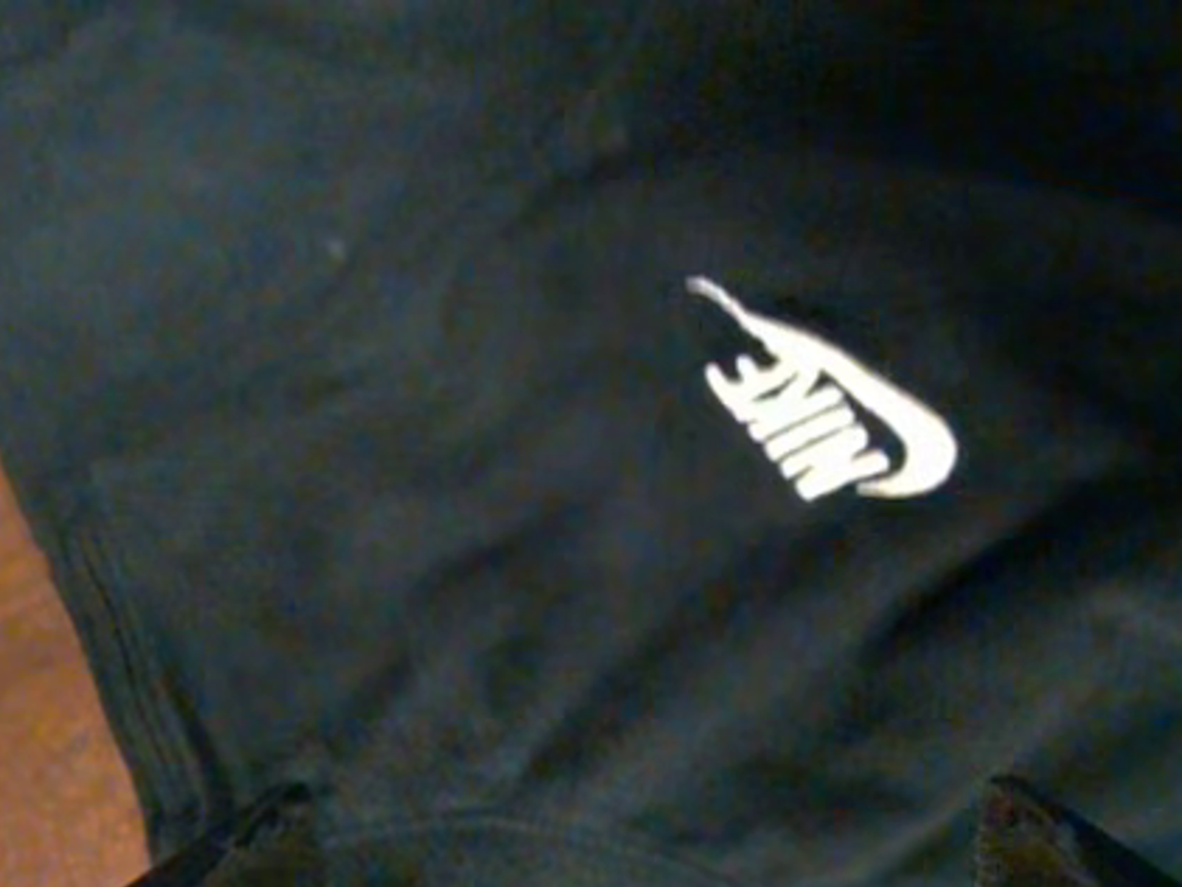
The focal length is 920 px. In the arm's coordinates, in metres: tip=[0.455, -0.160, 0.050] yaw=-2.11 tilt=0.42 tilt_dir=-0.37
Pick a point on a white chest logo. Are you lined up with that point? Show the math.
White chest logo: at (787, 397)
Spot straight below the gripper: (677, 694)
Offset right in the image ~ 0.017 m
Offset up in the image ~ 0.050 m
Image right, in the arm's axes = (cos(yaw), sin(yaw)) = (cos(-2.11), sin(-2.11)) = (-0.513, -0.858)
Image up, in the arm's axes = (-sin(yaw), cos(yaw)) = (0.858, -0.513)
Move = offset right * image right + offset up * image up = 0.017 * (-0.513, -0.858) + 0.050 * (0.858, -0.513) = (0.034, -0.040) m
Target = tip + move = (0.455, -0.160) + (0.034, -0.040) = (0.489, -0.200) m
Length of the move = sqrt(0.034**2 + (-0.040)**2) = 0.052 m
Lined up (within 0.02 m)? 0.052 >= 0.02, so no
